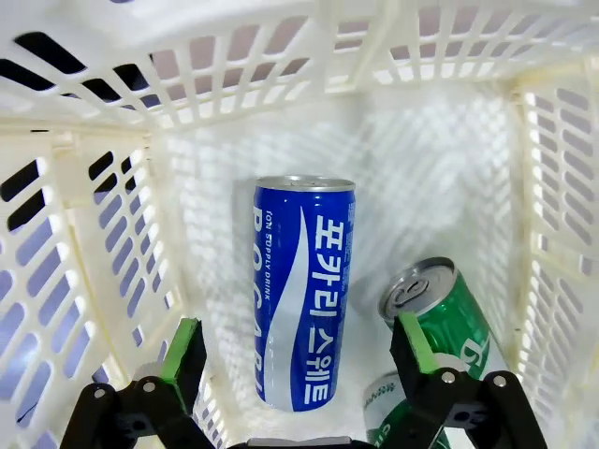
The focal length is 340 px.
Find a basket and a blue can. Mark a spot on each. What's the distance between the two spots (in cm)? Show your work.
Basket: at (100, 119), depth ~ 11.9 cm
Blue can: at (302, 212), depth ~ 14.4 cm
Difference in the image plane ~ 9.2 cm
Depth difference = 14.4 - 11.9 = 2.5 cm
Distance = sqrt(difference in the image plane**2 + depth difference**2) = sqrt(9.2**2 + 2.5**2) = 9.5 cm
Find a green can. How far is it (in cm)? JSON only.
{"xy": [429, 289], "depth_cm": 17.7}
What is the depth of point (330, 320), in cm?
15.8
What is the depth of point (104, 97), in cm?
9.6
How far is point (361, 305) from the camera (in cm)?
21.6
